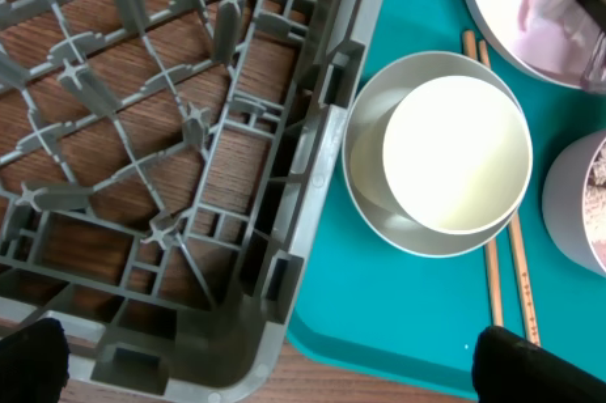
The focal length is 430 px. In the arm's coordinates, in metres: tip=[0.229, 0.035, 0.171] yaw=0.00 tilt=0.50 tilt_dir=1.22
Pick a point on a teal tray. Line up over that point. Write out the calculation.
Teal tray: at (392, 310)
Spot straight below the gripper: (220, 249)
Offset right in the picture: about 0.117 m
Offset up in the picture: about -0.045 m
Picture right, in the arm's axes = (cos(yaw), sin(yaw)) = (cos(0.00), sin(0.00)) = (1.000, 0.000)
Picture up, in the arm's axes = (-sin(yaw), cos(yaw)) = (0.000, 1.000)
Move = offset right * picture right + offset up * picture up = 0.117 * (1.000, 0.000) + (-0.045) * (0.000, 1.000) = (0.117, -0.045) m
New position = tip + move = (0.229, 0.035) + (0.117, -0.045) = (0.346, -0.010) m
Length of the move = sqrt(0.117^2 + (-0.045)^2) = 0.125 m
Lined up already (within 0.02 m)? 0.125 >= 0.02, so no
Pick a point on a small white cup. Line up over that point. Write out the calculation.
Small white cup: at (441, 157)
Spot straight below the gripper: (220, 249)
Offset right in the picture: about 0.101 m
Offset up in the picture: about 0.052 m
Picture right, in the arm's axes = (cos(yaw), sin(yaw)) = (cos(0.00), sin(0.00)) = (1.000, 0.000)
Picture up, in the arm's axes = (-sin(yaw), cos(yaw)) = (0.000, 1.000)
Move = offset right * picture right + offset up * picture up = 0.101 * (1.000, 0.000) + 0.052 * (0.000, 1.000) = (0.101, 0.052) m
New position = tip + move = (0.229, 0.035) + (0.101, 0.052) = (0.330, 0.087) m
Length of the move = sqrt(0.101^2 + 0.052^2) = 0.114 m
Lined up already (within 0.02 m)? 0.114 >= 0.02, so no
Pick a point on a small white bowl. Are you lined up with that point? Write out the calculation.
Small white bowl: at (420, 67)
Spot straight below the gripper: (220, 249)
Offset right in the picture: about 0.112 m
Offset up in the picture: about 0.108 m
Picture right, in the arm's axes = (cos(yaw), sin(yaw)) = (cos(0.00), sin(0.00)) = (1.000, 0.000)
Picture up, in the arm's axes = (-sin(yaw), cos(yaw)) = (0.000, 1.000)
Move = offset right * picture right + offset up * picture up = 0.112 * (1.000, 0.000) + 0.108 * (0.000, 1.000) = (0.112, 0.108) m
New position = tip + move = (0.229, 0.035) + (0.112, 0.108) = (0.341, 0.143) m
Length of the move = sqrt(0.112^2 + 0.108^2) = 0.156 m
Lined up (within 0.02 m)? 0.156 >= 0.02, so no
